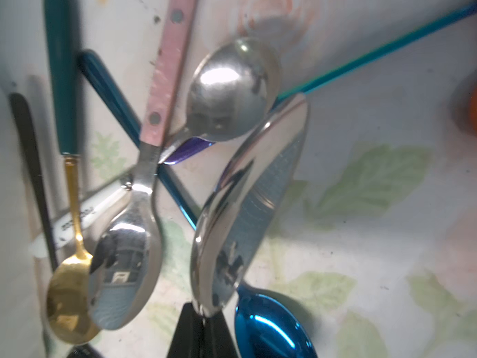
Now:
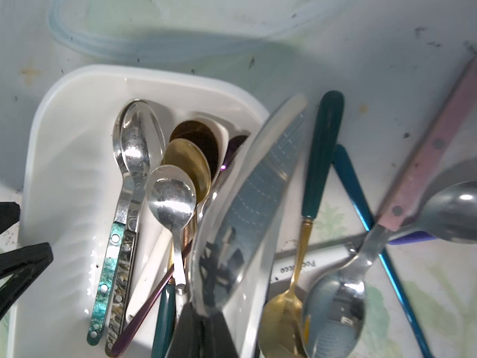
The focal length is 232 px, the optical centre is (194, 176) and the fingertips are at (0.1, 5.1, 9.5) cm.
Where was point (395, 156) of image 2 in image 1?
[151, 50]
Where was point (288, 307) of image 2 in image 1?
[80, 269]
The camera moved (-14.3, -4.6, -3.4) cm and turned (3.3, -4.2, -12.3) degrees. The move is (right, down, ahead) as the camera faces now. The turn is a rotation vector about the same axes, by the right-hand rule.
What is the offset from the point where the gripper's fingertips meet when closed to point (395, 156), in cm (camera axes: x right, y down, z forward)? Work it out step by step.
In image 1: (151, 50)
Lens distortion: small
Corrected for the turn = (151, 50) rotated by (-3.3, 4.2, 12.3) degrees = (195, 63)
Disparity in x = 195 − 395 = -200 px
Pixels from centre = 195 − 194 = 1 px
Depth = (focal length × move right − pixels from centre × move ahead) / disparity = (232 × (-14.3) − 1 × (-3.4)) / (-200) = (-3317.6 − (-3.4)) / (-200) = -3314.2 / (-200) = 16.6 cm
Right of the camera = (x − centre x) × depth / focal length = (395 − 194) × 16.6 / 232 = 14.4 cm
Down from the camera = (y − centre y) × depth / focal length = (156 − 176) × 16.6 / 232 = -1.4 cm
From the fingertips = (right, down, depth) − fingertips = (14.4, -1.4, 16.6) − (0.1, 5.1, 9.5) = (14.3, -6.5, 7.1) cm
If I closed now, would that point be between the fingertips? no
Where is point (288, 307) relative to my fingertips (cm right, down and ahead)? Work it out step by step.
In image 1: (80, 269)
Lens distortion: small
Corrected for the turn = (80, 269) rotated by (-3.3, 4.2, 12.3) degrees = (80, 257)
Disparity in x = 80 − 288 = -208 px
Pixels from centre = 80 − 194 = -114 px
Depth = (focal length × move right − pixels from centre × move ahead) / disparity = (232 × (-14.3) − (-114) × (-3.4)) / (-208) = (-3317.6 − 387.6) / (-208) = -3705.2 / (-208) = 17.8 cm
Right of the camera ≈ 7.1 cm
Down from the camera ≈ 9.3 cm
From the fingertips = (right, down, depth) − fingertips = (7.1, 9.3, 17.8) − (0.1, 5.1, 9.5) = (7.0, 4.2, 8.3) cm
If I closed now, would that point be between the fingertips? no
